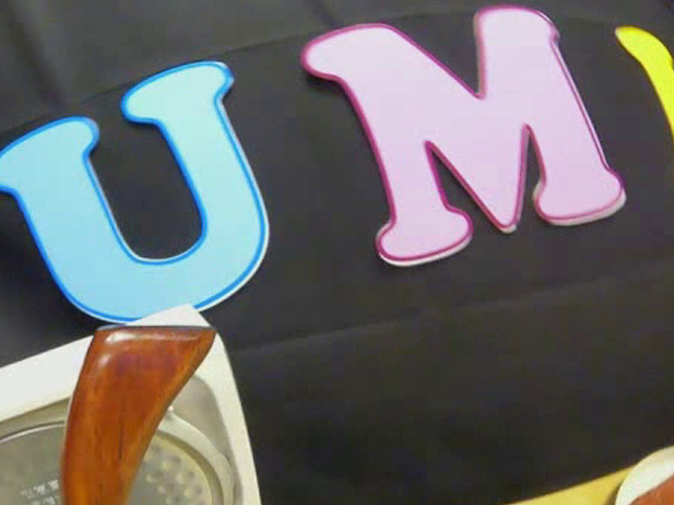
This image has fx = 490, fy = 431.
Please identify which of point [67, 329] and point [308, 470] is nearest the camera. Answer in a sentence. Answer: Of the two, point [67, 329] and point [308, 470], the one nearest the camera is point [67, 329].
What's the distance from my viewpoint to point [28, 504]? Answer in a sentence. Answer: From where the picture was taken, point [28, 504] is about 184mm away.
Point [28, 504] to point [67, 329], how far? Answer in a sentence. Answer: Taking depth into account, point [28, 504] and point [67, 329] are 367mm apart.
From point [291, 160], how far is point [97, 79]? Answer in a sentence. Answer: Between point [291, 160] and point [97, 79], the distance is 251mm.
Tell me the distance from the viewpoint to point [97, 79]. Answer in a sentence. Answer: Measured from the camera, point [97, 79] is 486mm away.
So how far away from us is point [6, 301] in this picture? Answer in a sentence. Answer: In this image, the depth of point [6, 301] is roughly 478mm.
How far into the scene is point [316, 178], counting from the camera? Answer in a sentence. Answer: The picture puts point [316, 178] at a depth of 543mm.
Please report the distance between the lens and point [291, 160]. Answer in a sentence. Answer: The range from the camera to point [291, 160] is 539mm.
